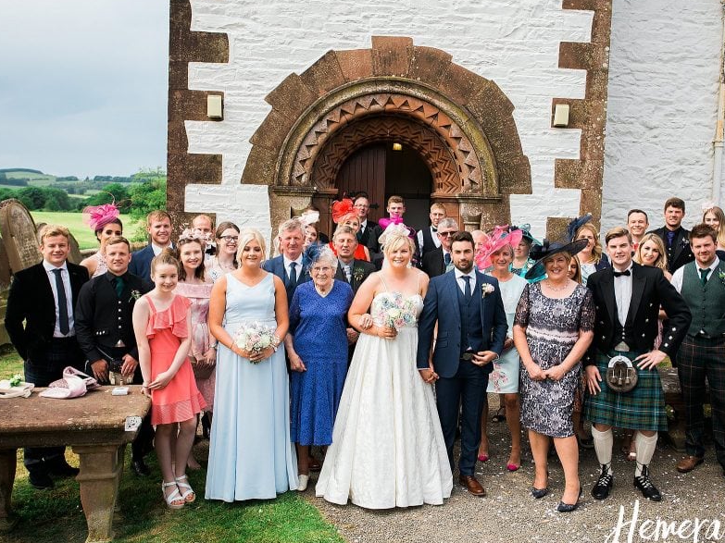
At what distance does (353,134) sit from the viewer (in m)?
7.74

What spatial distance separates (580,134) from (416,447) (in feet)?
15.3

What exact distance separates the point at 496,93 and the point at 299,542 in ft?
17.8

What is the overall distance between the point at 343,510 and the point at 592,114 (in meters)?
5.32

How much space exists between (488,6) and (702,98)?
3201 millimetres

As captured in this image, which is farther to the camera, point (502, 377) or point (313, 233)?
point (313, 233)

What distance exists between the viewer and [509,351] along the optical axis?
4.87m

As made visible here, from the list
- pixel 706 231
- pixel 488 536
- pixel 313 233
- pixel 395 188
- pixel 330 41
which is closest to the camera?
pixel 488 536

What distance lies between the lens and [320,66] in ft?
24.3

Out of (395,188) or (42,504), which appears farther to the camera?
(395,188)

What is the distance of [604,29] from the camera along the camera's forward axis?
291 inches

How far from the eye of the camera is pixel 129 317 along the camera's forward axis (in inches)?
181

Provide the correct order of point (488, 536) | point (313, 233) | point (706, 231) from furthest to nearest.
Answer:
point (313, 233) → point (706, 231) → point (488, 536)

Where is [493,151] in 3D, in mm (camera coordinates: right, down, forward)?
(1475, -1358, 7486)

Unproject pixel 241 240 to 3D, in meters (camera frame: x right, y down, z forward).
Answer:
(-0.78, -0.20, 4.38)

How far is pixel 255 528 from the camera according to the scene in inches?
158

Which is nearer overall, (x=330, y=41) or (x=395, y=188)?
(x=330, y=41)

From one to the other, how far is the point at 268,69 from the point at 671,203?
4.44m

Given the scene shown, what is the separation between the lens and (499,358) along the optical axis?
4.85m

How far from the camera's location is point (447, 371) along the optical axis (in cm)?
441

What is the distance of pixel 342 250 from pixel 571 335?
187 cm

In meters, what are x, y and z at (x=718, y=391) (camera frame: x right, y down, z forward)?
(2.55, 0.86, 4.67)

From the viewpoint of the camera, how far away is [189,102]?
7.37 metres
